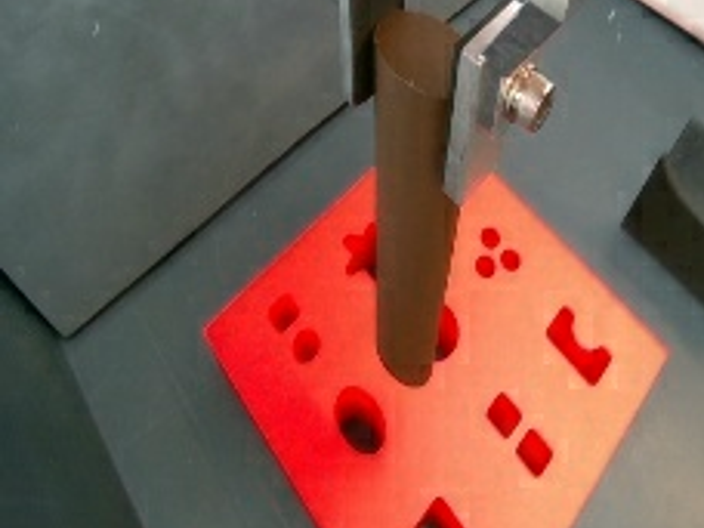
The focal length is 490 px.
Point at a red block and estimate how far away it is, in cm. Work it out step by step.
Pixel: (461, 489)
Endpoints: (312, 514), (581, 264)
Apparent span = sqrt((581 - 312)^2 + (514 - 264)^2) = 367 px
Physical span ≈ 23.1 cm
Depth = focal length * physical span / apparent span = 490 * 23.1 / 367 = 30.8 cm
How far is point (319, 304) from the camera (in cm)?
34.3
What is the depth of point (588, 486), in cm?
29.6
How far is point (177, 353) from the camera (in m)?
0.375
